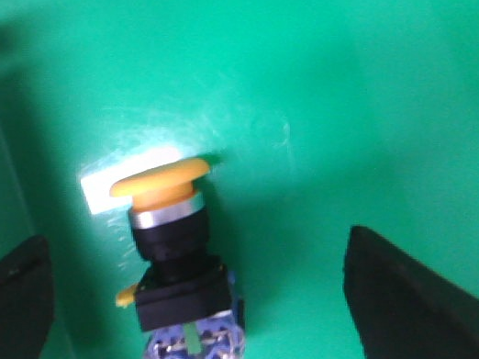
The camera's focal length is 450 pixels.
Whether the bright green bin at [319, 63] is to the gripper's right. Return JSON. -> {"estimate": true}
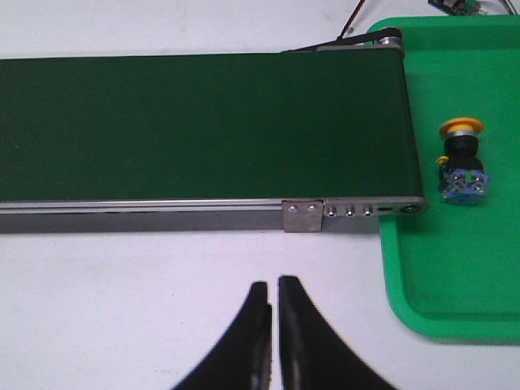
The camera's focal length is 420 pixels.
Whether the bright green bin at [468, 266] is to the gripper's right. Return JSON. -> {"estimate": true}
